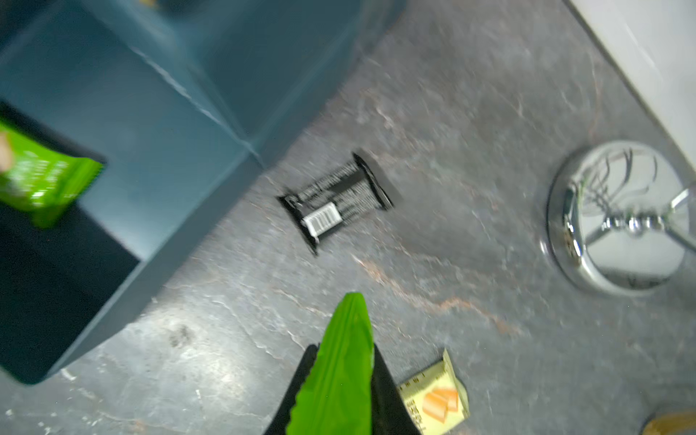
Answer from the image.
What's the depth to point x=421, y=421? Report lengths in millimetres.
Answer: roughly 202 millimetres
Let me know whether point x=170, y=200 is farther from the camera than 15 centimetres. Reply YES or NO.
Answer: YES
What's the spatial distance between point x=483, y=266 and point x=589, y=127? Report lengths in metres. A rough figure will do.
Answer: roughly 0.18 metres
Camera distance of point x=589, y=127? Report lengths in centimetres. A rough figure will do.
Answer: roughly 25 centimetres
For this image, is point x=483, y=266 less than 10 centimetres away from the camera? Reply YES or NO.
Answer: NO
